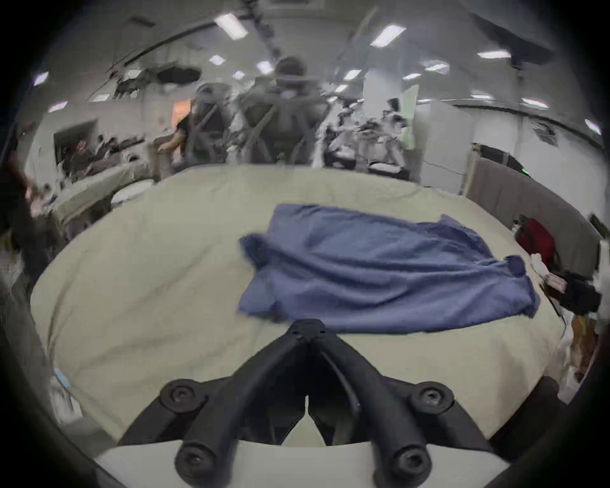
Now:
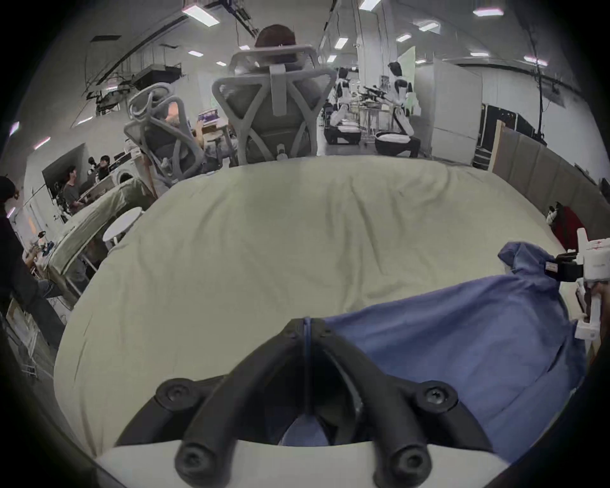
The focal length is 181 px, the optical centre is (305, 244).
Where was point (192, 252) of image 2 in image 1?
[204, 204]
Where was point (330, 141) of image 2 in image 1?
[327, 164]
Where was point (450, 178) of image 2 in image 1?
[419, 192]
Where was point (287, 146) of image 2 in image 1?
[287, 154]
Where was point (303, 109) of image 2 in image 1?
[303, 127]
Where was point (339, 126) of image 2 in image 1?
[337, 151]
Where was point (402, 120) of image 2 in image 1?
[395, 152]
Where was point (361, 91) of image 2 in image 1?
[363, 122]
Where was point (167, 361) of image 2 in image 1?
[171, 254]
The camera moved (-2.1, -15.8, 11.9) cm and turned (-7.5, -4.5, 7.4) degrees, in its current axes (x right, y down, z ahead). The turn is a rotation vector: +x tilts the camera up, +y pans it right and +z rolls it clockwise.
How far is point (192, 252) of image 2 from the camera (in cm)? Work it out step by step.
Match in image 1: (204, 204)
Lens distortion: too large to triangulate
Estimated depth: about 35.0 cm
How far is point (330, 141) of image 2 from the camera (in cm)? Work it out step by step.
Match in image 1: (327, 164)
Lens distortion: too large to triangulate
Estimated depth: about 304.8 cm
